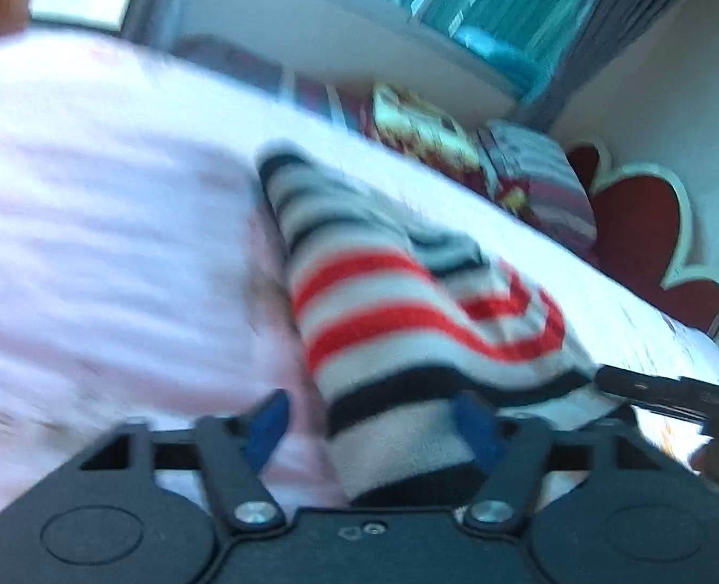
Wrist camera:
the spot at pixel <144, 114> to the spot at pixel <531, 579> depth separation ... 26.0 centimetres.
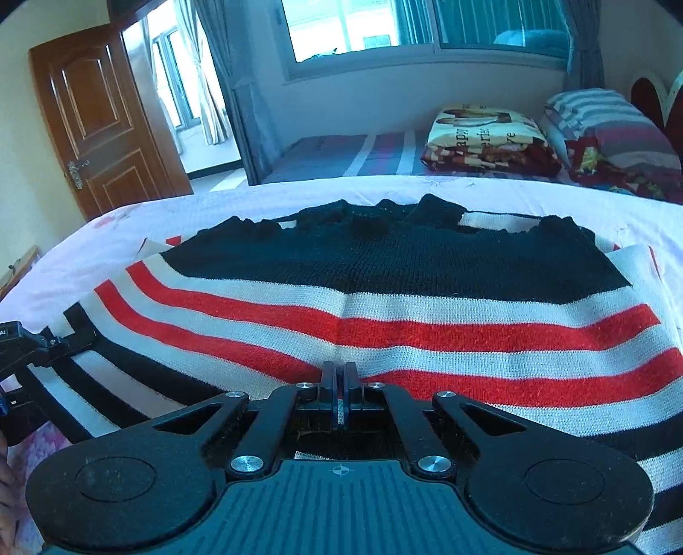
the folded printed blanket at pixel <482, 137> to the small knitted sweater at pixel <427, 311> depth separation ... 75.8 centimetres.
